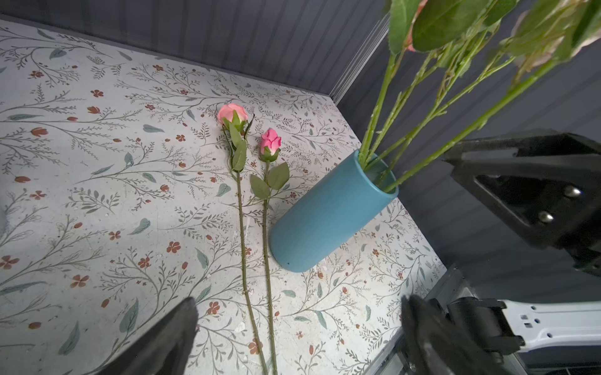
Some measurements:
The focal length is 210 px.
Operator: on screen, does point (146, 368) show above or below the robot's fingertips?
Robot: Below.
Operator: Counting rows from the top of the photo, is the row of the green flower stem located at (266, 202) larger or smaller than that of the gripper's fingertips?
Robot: Smaller.
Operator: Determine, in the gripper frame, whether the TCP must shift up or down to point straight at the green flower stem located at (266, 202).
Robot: Down.
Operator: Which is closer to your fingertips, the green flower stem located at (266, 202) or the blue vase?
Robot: The blue vase.
